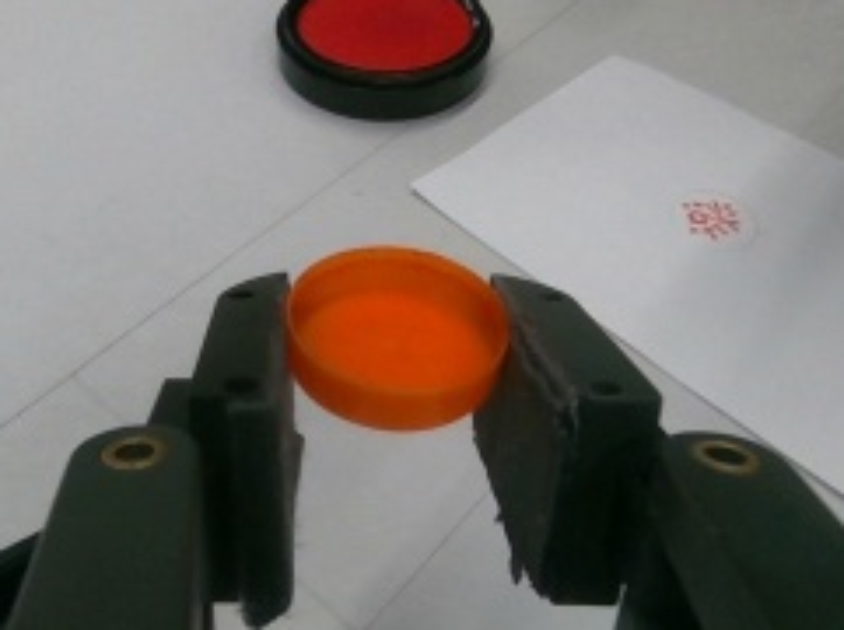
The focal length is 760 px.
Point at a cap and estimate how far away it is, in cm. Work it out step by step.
Position in the image: (397, 337)
Endpoints: (288, 337), (509, 337)
Size in the image = 509 - 288 = 221 px
Physical size ≈ 2.5 cm
Distance from the camera = focal length * physical size / size in the image = 760 * 2.5 / 221 = 8.6 cm
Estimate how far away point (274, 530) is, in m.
0.077
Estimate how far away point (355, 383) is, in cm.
8.0
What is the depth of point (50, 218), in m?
0.211
